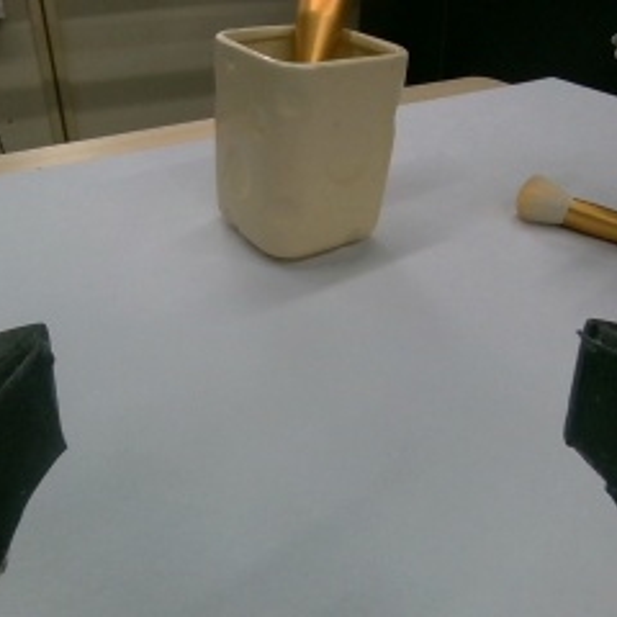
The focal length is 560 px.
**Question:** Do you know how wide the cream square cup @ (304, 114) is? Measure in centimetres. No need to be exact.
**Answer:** about 10 cm

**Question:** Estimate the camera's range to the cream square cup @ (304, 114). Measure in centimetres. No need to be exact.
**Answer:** about 26 cm

